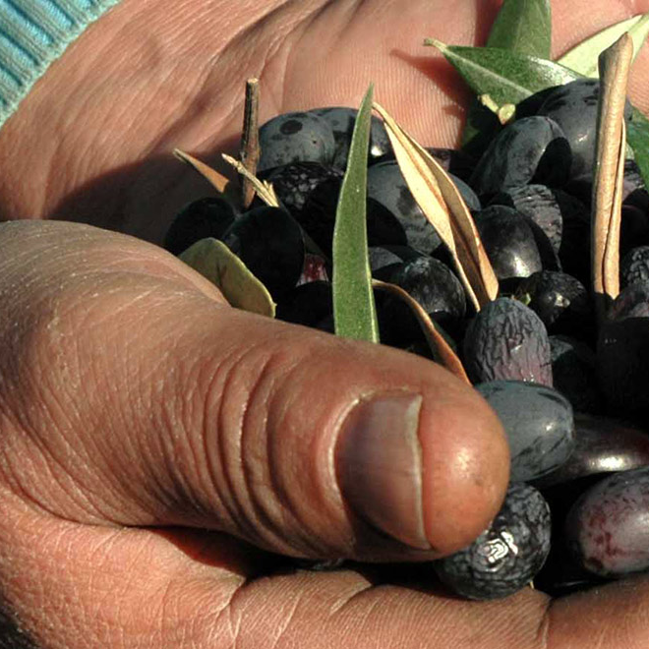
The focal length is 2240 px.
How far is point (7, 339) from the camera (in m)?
0.29
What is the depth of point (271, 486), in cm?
27.1
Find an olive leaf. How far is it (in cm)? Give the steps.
Position in the image: (611, 174)
Edge pixels: (602, 308), (621, 35)
Apparent size = sqrt((621 - 602)^2 + (308 - 35)^2) = 274 px
Physical size: about 3.9 cm
Depth = focal length * physical size / apparent size = 2240 * 3.9 / 274 = 31.9 cm
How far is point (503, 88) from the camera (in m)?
0.38
